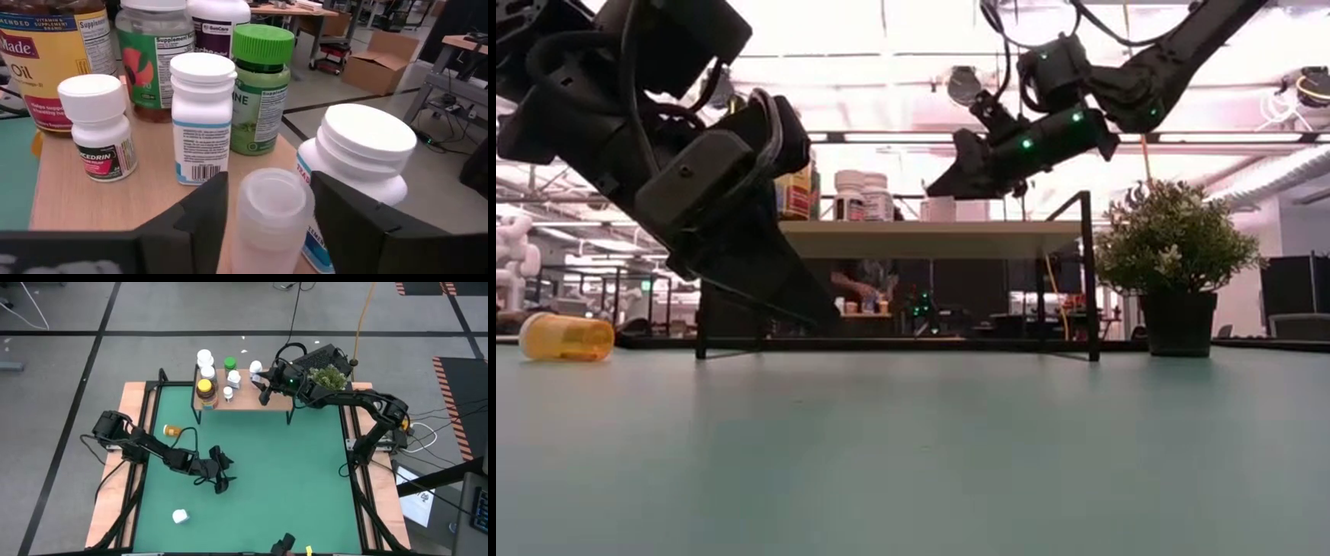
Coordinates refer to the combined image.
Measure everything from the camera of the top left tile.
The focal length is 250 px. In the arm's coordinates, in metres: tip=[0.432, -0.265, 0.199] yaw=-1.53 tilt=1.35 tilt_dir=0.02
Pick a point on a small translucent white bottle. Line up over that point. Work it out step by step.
Small translucent white bottle: pixel (271, 221)
Spot straight below the gripper: (253, 256)
Offset right in the image ~ -0.001 m
Offset up in the image ~ -0.023 m (as if seen from straight overhead; perspective puts the point's pixel above the landing spot)
Image right, in the arm's axes = (cos(yaw), sin(yaw)) = (cos(-1.53), sin(-1.53)) = (0.041, -0.999)
Image up, in the arm's axes = (-sin(yaw), cos(yaw)) = (0.999, 0.041)
Move = offset right * image right + offset up * image up = -0.001 * (0.041, -0.999) + (-0.023) * (0.999, 0.041) = (-0.023, 0.000) m
New position = tip + move = (0.432, -0.265) + (-0.023, 0.000) = (0.409, -0.265) m
Distance to move = sqrt((-0.023)**2 + 0.000**2) = 0.023 m
Lined up before moving (within 0.02 m)? 0.023 >= 0.02, so no
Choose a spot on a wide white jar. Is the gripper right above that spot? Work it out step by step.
Wide white jar: pixel (358, 175)
Spot straight below the gripper: (253, 256)
Offset right in the image ~ 0.036 m
Offset up in the image ~ -0.003 m
Image right, in the arm's axes = (cos(yaw), sin(yaw)) = (cos(-1.53), sin(-1.53)) = (0.041, -0.999)
Image up, in the arm's axes = (-sin(yaw), cos(yaw)) = (0.999, 0.041)
Move = offset right * image right + offset up * image up = 0.036 * (0.041, -0.999) + (-0.003) * (0.999, 0.041) = (-0.002, -0.036) m
New position = tip + move = (0.432, -0.265) + (-0.002, -0.036) = (0.430, -0.301) m
Distance to move = sqrt((-0.002)**2 + (-0.036)**2) = 0.036 m
Lined up (within 0.02 m)? 0.036 >= 0.02, so no
